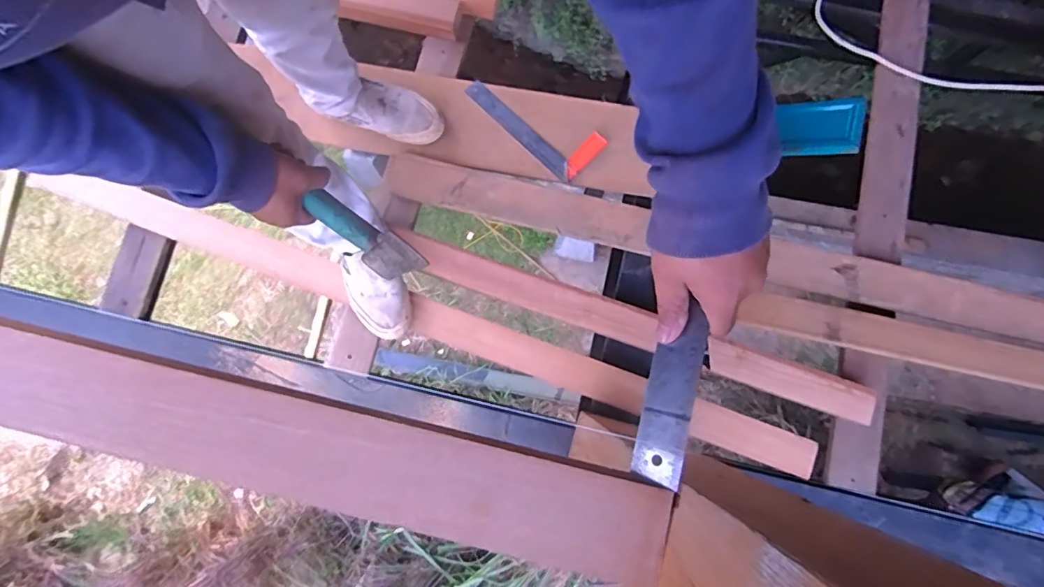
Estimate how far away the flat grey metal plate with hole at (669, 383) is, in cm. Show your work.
Endpoints: (691, 297), (654, 483)
Physical span ~ 14.2 cm
Span in the image = sqrt((691 - 654)**2 + (483 - 297)**2) = 190 px
Focal length ~ 510 px
Distance from the camera = focal length * physical span / span in the image = 510 * 14.2 / 190 = 38.1 cm
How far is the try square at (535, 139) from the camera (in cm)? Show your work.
Endpoints: (474, 81), (578, 174)
Physical span ~ 29.0 cm
Span in the image = sqrt((578 - 474)**2 + (174 - 81)**2) = 140 px
Distance from the camera = focal length * physical span / span in the image = 510 * 29.0 / 140 = 105.6 cm
